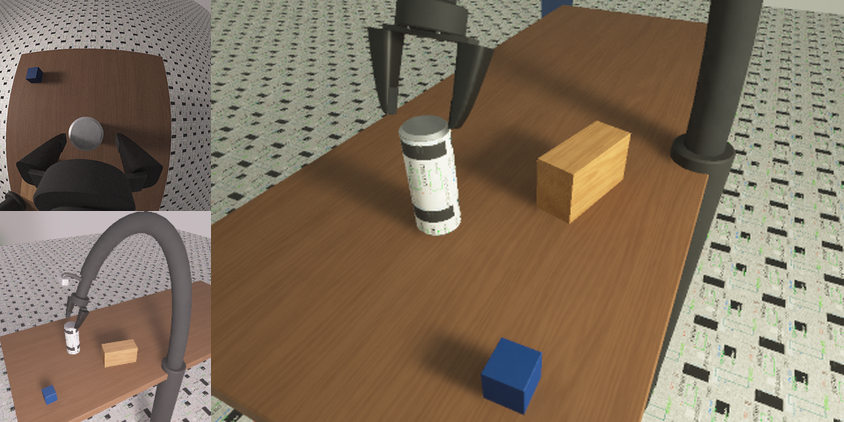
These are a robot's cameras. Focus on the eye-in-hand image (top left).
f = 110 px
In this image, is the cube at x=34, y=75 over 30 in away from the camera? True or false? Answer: false
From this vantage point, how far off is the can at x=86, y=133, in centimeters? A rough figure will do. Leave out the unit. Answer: 16
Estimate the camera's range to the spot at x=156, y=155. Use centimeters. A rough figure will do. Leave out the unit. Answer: 29
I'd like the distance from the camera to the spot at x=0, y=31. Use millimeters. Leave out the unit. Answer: 1129
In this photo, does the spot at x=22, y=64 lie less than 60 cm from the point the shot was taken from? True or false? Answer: true
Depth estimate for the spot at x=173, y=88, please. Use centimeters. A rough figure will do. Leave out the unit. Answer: 112
